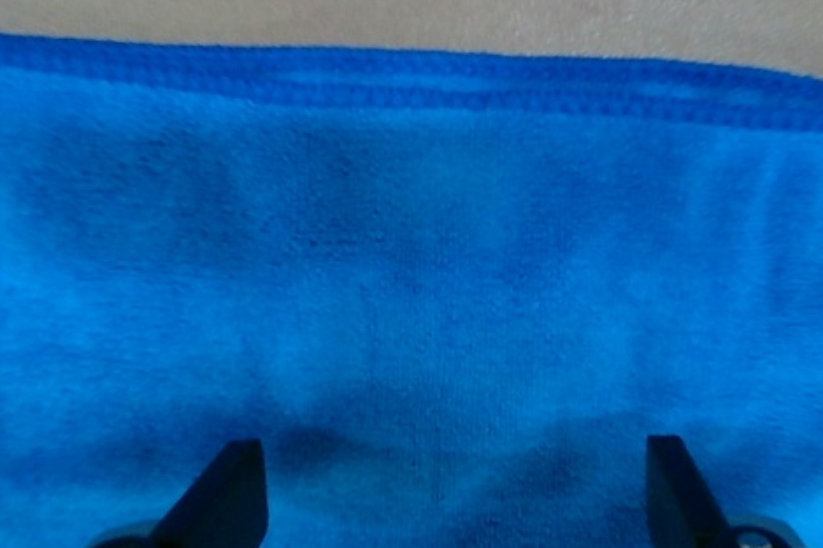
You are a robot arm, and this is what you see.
Input: What move in the plane normal to the approach direction makes the tool tip face the towel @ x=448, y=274 head-on? Reply in plain English.
Output: I'd say 0.0 inches to the left and 1.8 inches up.
Input: Estimate the camera's range to the towel. Reply in plain English.
Output: It's about 5.8 inches away.
